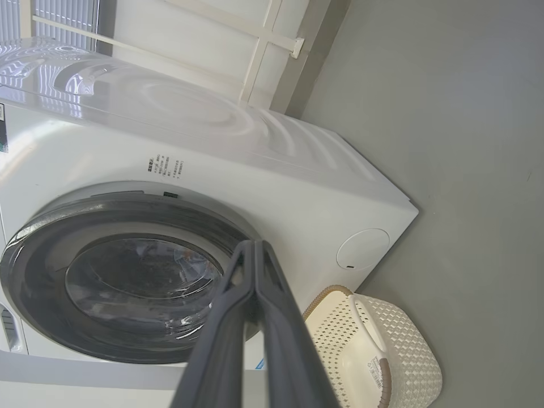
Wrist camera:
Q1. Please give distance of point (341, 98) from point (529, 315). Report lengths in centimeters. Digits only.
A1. 67.2

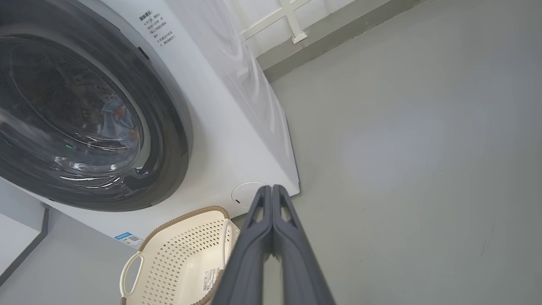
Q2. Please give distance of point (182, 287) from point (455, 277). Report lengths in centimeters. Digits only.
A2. 57.1

